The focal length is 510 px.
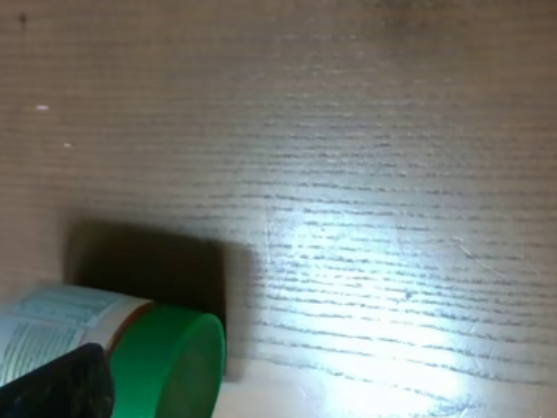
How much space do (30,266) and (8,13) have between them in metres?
0.11

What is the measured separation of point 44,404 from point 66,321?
0.12m

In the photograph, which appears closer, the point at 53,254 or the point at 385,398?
the point at 385,398

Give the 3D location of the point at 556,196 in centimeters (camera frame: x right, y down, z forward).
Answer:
(10.4, -0.5, 17.6)

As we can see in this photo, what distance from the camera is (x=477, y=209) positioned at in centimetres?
18.7

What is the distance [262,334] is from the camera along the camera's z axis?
23.5 centimetres

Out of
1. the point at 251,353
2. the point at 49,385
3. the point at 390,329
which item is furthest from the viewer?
the point at 251,353

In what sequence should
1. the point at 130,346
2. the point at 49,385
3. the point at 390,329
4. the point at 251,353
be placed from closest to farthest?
the point at 49,385 < the point at 130,346 < the point at 390,329 < the point at 251,353

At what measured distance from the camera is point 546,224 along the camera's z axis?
18.1cm

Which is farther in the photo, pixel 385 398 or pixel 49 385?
pixel 385 398

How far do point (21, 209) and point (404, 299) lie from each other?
0.18m

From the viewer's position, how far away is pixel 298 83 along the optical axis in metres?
0.19

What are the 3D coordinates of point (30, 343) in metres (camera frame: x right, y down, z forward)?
(-0.086, 0.048, 0.195)

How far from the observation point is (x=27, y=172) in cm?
24.5

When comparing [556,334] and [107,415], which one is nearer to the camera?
[107,415]

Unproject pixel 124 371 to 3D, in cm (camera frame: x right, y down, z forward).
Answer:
(-5.2, 5.6, 18.6)

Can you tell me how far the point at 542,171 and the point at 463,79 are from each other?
0.04 m

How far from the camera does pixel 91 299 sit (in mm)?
207

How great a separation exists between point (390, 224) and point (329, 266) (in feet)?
0.11

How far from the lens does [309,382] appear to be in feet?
0.77

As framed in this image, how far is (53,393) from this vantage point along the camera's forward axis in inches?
3.53

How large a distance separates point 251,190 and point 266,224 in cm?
1.6

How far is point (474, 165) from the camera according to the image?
18.2 cm
